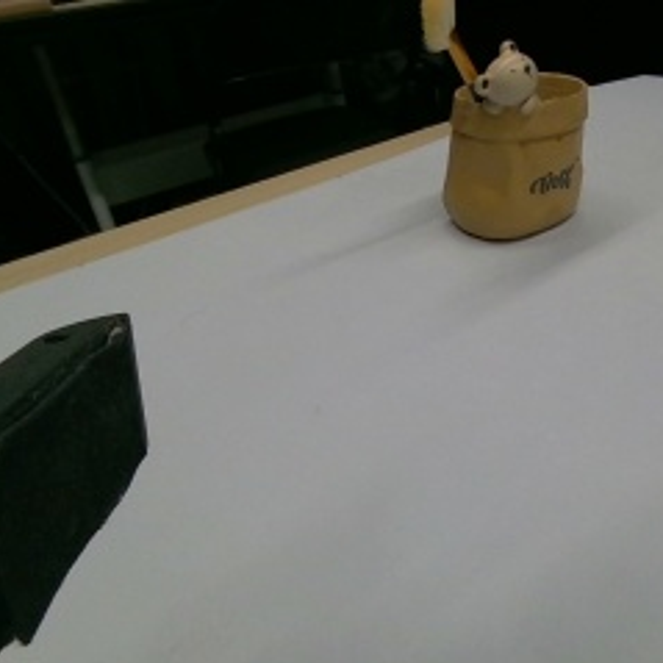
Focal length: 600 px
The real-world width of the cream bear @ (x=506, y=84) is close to 3.2 cm.
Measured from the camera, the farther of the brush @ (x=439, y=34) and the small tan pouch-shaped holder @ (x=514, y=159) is the small tan pouch-shaped holder.
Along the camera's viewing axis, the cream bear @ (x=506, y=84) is 30.1 cm out.
